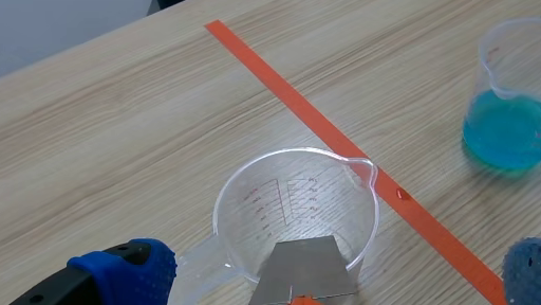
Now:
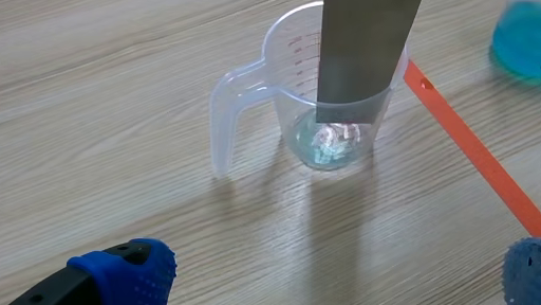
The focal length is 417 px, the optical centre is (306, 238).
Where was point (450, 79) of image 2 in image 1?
[427, 185]
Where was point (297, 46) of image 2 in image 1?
[255, 197]
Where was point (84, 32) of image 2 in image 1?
[29, 192]
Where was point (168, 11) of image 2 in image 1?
[117, 153]
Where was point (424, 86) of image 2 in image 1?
[400, 196]
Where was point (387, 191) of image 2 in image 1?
out of view
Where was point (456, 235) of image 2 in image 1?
out of view
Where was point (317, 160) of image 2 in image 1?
out of view
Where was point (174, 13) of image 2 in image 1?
[124, 155]
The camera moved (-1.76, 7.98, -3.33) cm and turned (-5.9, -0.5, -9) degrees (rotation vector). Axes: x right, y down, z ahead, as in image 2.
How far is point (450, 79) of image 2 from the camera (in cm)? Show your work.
In image 1: (427, 185)
Lens distortion: small
Corrected for the turn = (427, 185) rotated by (5.9, 0.5, 9) degrees = (443, 161)
Disparity in y = 161 − 79 = 82 px
Pixels from centre = 161 − 238 = -77 px
Depth = (focal length × move down − pixels from centre × move ahead) ÷ disparity = (417 × 7.98 − (-77) × (-3.33)) ÷ 82 = (3327.66 − 256.41) ÷ 82 = 3071.25 ÷ 82 = 37.5 cm
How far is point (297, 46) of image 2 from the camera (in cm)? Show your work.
In image 1: (255, 197)
Lens distortion: small
Corrected for the turn = (255, 197) rotated by (5.9, 0.5, 9) degrees = (268, 146)
Disparity in y = 146 − 46 = 100 px
Pixels from centre = 146 − 238 = -92 px
Depth = (focal length × move down − pixels from centre × move ahead) ÷ disparity = (417 × 7.98 − (-92) × (-3.33)) ÷ 100 = (3327.66 − 306.36) ÷ 100 = 3021.3 ÷ 100 = 30.2 cm
